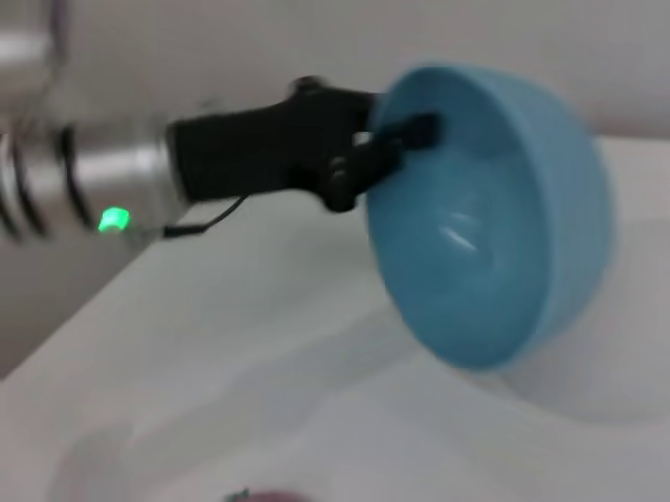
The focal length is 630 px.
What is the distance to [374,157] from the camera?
1.074ft

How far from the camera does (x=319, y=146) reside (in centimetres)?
32.2

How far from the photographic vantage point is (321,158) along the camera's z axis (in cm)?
32.1

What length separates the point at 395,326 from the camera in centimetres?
46.8

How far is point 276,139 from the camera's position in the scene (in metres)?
0.32

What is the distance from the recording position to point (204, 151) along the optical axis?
1.053 feet

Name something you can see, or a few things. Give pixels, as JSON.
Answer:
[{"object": "blue bowl", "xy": [492, 220]}]

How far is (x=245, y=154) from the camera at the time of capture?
32.2 cm
